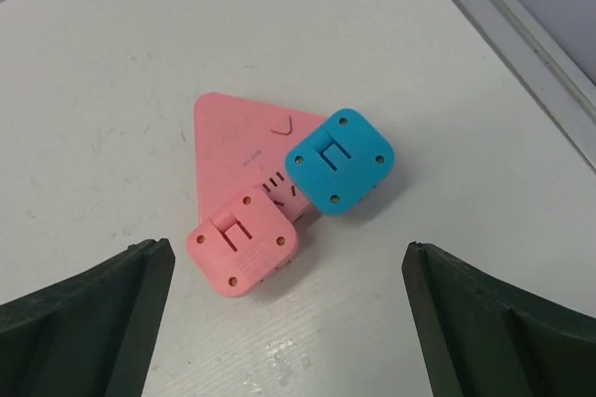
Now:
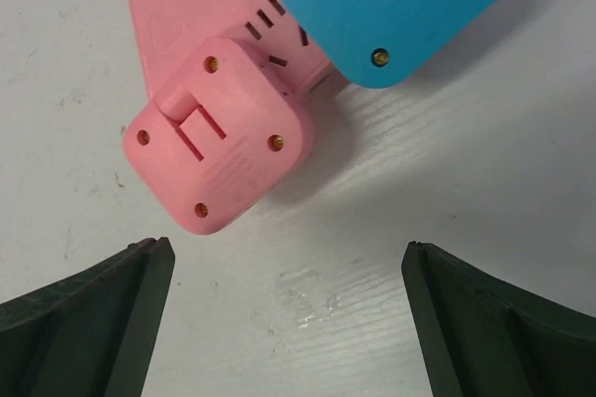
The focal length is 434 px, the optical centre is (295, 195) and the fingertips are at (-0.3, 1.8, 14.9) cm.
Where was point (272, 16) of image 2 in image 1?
[277, 181]
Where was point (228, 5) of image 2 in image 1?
[254, 174]
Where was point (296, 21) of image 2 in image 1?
[291, 182]
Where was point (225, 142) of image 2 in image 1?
[251, 241]
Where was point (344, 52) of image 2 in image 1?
[318, 195]
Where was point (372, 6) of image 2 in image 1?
[331, 176]
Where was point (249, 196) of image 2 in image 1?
[263, 271]
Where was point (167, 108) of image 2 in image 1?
[218, 223]
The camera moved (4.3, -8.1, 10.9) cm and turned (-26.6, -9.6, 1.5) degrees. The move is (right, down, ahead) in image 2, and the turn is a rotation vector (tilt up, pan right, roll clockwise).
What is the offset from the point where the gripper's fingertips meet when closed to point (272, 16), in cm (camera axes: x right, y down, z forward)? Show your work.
In image 1: (277, 181)
Lens distortion: small
Without the rotation = (277, 181) rotated by (26.6, 9.6, -1.5) degrees = (351, -42)
Shift in x = 351 - 272 = 79 px
Pixels from centre = 351 - 295 = 56 px
Depth = (focal length * move right - pixels from centre * move ahead) / shift = (434 * 4.3 - 56 * 10.9) / 79 = (1866.2 - 610.4) / 79 = 1255.8 / 79 = 15.9 cm
Right of the camera = (x - centre x) * depth / focal length = (272 - 295) * 15.9 / 434 = -0.8 cm
Down from the camera = (y - centre y) * depth / focal length = (16 - 195) * 15.9 / 434 = -6.6 cm
From the fingertips = (right, down, depth) - fingertips = (-0.8, -6.6, 15.9) - (-0.3, 1.8, 14.9) = (-0.5, -8.4, 1.0) cm
Between the fingers? no
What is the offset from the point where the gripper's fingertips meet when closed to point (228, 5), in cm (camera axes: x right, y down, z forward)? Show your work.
In image 1: (254, 174)
Lens distortion: small
Without the rotation = (254, 174) rotated by (26.6, 9.6, -1.5) degrees = (324, -49)
Shift in x = 324 - 228 = 96 px
Pixels from centre = 324 - 295 = 29 px
Depth = (focal length * move right - pixels from centre * move ahead) / shift = (434 * 4.3 - 29 * 10.9) / 96 = (1866.2 - 316.1) / 96 = 1550.1 / 96 = 16.1 cm
Right of the camera = (x - centre x) * depth / focal length = (228 - 295) * 16.1 / 434 = -2.5 cm
Down from the camera = (y - centre y) * depth / focal length = (5 - 195) * 16.1 / 434 = -7.0 cm
From the fingertips = (right, down, depth) - fingertips = (-2.5, -7.0, 16.1) - (-0.3, 1.8, 14.9) = (-2.2, -8.8, 1.2) cm
Between the fingers? no
